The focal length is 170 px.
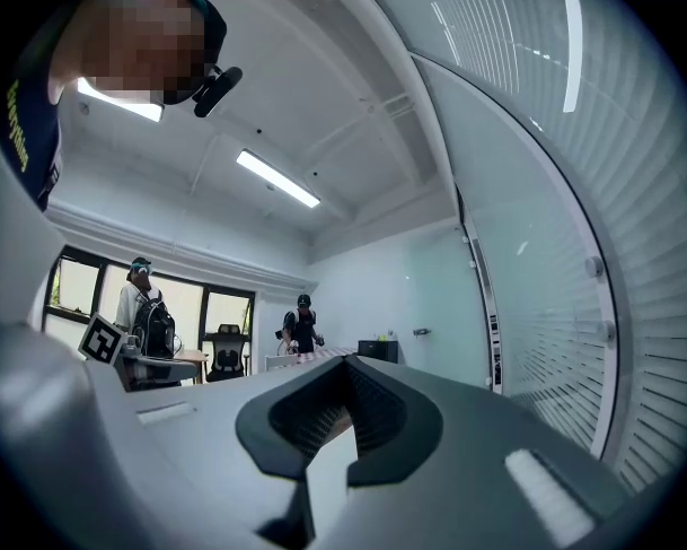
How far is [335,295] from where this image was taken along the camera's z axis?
10.409ft

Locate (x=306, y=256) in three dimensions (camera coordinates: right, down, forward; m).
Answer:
(-0.873, -0.423, 3.917)

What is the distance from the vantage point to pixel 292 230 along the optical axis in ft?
12.221

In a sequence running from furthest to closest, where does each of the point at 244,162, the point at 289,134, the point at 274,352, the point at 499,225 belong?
the point at 274,352
the point at 289,134
the point at 244,162
the point at 499,225

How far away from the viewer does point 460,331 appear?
176.3 cm

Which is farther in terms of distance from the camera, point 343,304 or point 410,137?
point 343,304

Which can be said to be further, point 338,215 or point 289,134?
point 338,215

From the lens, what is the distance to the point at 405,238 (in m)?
2.519

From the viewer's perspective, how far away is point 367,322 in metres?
2.627

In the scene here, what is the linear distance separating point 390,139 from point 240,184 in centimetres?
245.8

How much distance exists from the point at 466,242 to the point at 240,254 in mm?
3517

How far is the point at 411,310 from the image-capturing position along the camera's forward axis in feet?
7.303

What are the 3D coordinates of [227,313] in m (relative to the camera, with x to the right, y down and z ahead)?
(-2.114, 0.700, 2.726)

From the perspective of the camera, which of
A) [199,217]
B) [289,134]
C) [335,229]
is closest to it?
[289,134]

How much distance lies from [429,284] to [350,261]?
147.9 cm

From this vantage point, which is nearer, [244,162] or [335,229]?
[244,162]

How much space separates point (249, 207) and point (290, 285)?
1.775 metres

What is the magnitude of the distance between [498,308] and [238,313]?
366.2 centimetres

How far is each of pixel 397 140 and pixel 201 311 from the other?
393.8cm

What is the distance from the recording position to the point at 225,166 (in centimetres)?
204.6

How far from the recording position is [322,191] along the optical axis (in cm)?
270.5

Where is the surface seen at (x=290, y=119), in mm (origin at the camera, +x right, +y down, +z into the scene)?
(-679, -1953, 1638)

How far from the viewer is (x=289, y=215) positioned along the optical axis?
3.372 m
